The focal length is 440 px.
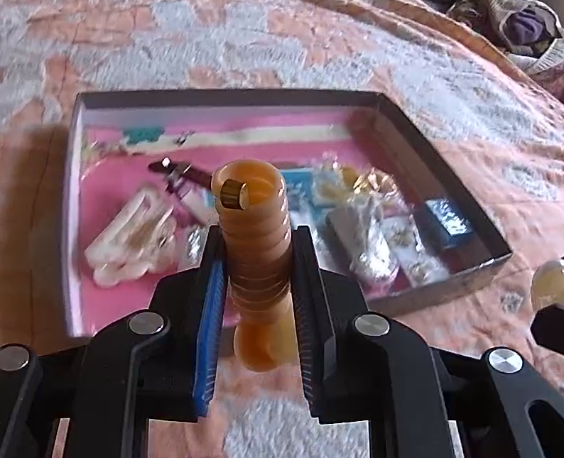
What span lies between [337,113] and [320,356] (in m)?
0.376

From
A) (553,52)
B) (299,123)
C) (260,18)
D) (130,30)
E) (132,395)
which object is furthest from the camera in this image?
(553,52)

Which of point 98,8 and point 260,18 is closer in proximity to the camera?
point 98,8

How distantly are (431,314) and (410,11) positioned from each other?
669 mm

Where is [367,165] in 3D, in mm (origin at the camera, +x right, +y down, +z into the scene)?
(79, -57, 396)

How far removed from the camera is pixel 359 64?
55.3 cm

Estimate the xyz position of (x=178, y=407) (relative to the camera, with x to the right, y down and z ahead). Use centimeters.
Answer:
(-1.8, 3.3, 7.3)

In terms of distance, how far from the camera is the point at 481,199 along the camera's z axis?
0.390 meters

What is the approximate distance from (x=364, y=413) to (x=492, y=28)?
1721 mm

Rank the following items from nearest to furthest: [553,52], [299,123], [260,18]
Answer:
[299,123] < [260,18] < [553,52]

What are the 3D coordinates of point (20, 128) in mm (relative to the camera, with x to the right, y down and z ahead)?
(-226, -77, 323)

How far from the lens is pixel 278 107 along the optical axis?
0.402m

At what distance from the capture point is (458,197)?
1.151 feet

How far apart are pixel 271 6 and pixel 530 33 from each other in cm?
121.5

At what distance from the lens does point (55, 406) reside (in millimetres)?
67

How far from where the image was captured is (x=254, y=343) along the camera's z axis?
0.144 metres

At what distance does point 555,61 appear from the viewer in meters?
1.287

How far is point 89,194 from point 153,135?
0.292 feet

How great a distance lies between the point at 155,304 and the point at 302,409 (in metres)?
0.177

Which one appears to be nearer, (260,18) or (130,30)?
(130,30)

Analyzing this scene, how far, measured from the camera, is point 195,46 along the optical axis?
0.494 meters

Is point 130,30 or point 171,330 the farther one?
point 130,30

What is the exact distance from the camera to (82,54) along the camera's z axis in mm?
429
